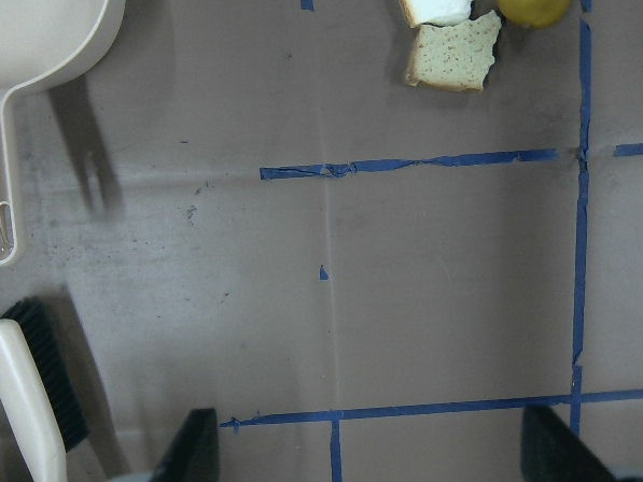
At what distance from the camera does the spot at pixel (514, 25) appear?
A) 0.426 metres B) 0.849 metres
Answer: A) 0.426 metres
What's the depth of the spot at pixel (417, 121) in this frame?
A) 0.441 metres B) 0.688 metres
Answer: A) 0.441 metres
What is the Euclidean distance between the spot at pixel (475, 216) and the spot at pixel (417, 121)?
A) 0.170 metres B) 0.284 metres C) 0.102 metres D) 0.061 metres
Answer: C) 0.102 metres
